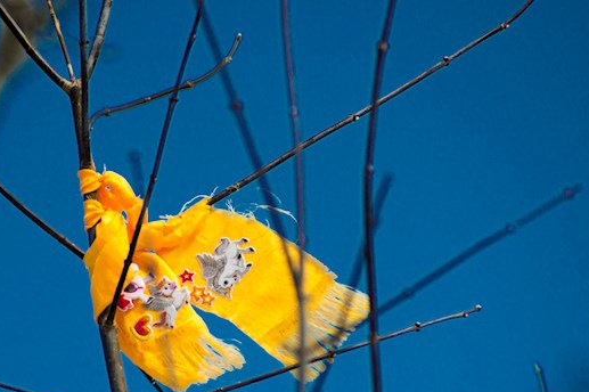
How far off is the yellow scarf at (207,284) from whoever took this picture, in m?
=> Approximately 2.080 m.
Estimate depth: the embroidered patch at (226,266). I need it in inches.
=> I'd estimate 82.1 in.
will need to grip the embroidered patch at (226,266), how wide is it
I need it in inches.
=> It's about 2.7 in across.
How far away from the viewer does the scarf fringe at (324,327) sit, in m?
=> Looks like 2.063 m.
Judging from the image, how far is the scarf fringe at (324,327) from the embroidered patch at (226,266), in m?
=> Just about 0.157 m.
